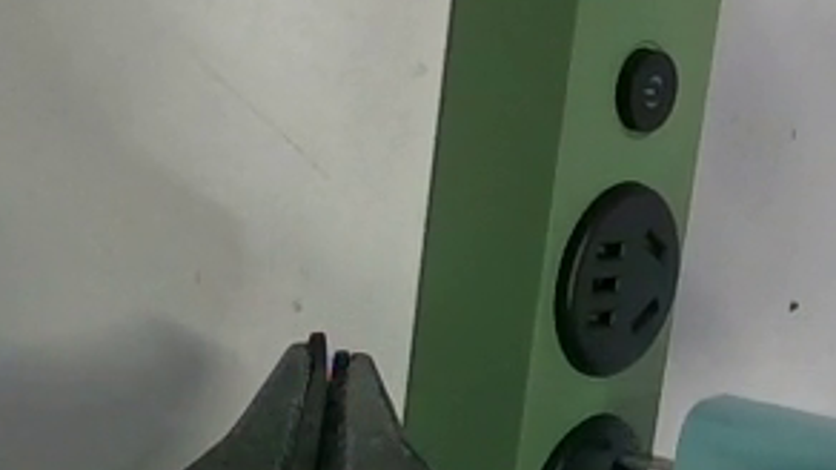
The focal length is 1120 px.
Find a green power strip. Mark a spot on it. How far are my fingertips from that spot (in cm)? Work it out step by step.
Where the fingertips would meet: at (334, 372), depth ~ 14.9 cm
Green power strip: at (585, 4), depth ~ 18.6 cm
Ahead = object depth - fingertip depth = 18.6 - 14.9 = 3.7 cm
Right of the fingertips ~ 4.0 cm
Down from the fingertips ~ -5.7 cm
Total distance = sqrt(ahead**2 + right**2 + down**2) = sqrt(3.7**2 + 4.0**2 + (-5.7)**2) = 7.9 cm
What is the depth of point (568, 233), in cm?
19.5
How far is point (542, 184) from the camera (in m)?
0.191
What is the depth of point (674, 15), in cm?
20.3
